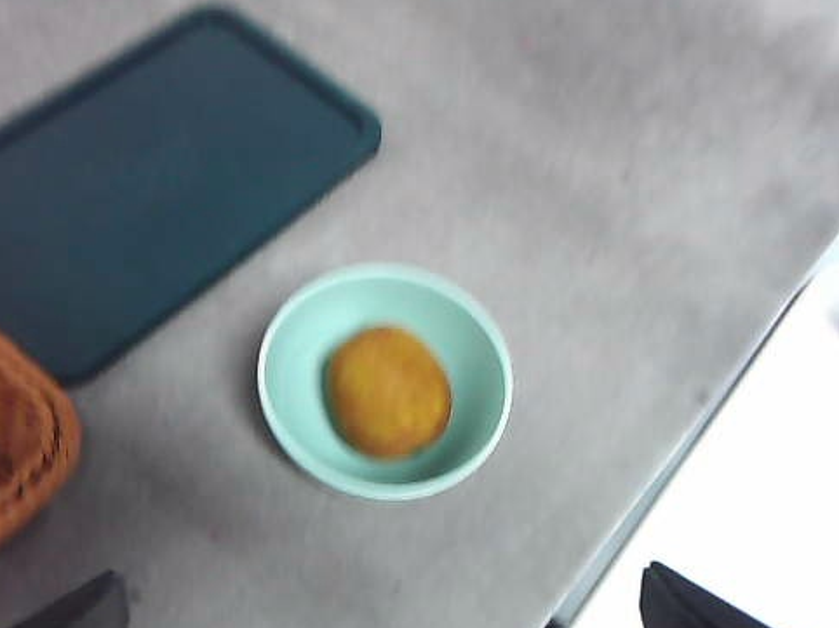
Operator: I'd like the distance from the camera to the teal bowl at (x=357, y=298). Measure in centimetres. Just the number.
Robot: 41.4
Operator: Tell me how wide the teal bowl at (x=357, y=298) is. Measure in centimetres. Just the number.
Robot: 12.5
